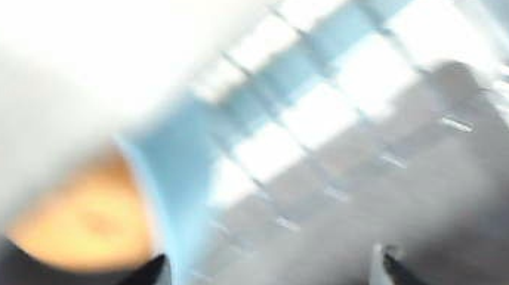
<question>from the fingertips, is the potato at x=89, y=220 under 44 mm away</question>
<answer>no</answer>
